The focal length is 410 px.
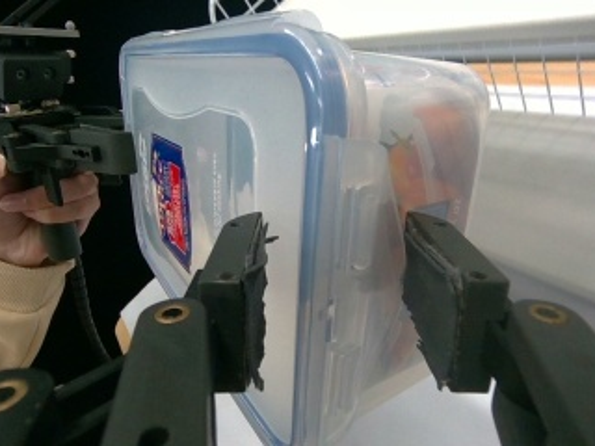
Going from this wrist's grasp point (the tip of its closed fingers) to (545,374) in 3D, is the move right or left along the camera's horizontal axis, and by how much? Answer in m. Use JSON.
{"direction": "right", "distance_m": 0.025}

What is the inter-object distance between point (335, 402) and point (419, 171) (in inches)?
2.43

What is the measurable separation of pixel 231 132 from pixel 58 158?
0.473 feet

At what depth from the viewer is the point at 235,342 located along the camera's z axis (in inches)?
2.89

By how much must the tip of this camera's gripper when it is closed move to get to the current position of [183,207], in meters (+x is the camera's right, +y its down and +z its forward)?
(-0.067, -0.014, 0.092)

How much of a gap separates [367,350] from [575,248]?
0.842 ft

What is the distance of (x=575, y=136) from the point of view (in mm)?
350

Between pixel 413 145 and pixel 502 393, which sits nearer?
pixel 502 393

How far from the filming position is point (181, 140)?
19.2 centimetres

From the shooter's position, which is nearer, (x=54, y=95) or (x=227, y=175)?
(x=227, y=175)

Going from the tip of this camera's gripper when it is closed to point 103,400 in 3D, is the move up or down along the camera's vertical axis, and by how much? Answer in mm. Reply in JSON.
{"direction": "down", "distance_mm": 21}

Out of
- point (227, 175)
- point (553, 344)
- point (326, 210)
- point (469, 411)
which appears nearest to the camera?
point (553, 344)

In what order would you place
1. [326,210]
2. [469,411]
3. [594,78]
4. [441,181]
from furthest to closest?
[594,78]
[469,411]
[441,181]
[326,210]

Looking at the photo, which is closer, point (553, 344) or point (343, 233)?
point (553, 344)

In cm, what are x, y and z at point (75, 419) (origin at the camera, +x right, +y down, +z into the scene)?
(-3.2, 2.8, 5.7)

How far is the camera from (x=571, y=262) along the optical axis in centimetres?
28.0

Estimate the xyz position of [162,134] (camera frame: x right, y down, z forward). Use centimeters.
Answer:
(-7.1, -4.7, 21.3)

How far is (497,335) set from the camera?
0.068 metres

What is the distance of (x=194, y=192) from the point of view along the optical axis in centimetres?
18.9

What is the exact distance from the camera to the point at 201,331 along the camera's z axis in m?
0.062

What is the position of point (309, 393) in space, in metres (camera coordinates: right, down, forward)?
(0.003, 0.041, 0.097)

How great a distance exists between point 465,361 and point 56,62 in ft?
1.056

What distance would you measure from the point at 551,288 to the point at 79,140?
321 millimetres

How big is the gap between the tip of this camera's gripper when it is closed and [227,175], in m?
0.057

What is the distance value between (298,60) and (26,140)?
22.1 centimetres

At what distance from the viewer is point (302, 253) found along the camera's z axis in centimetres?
9.0

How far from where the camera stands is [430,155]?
10.1 centimetres
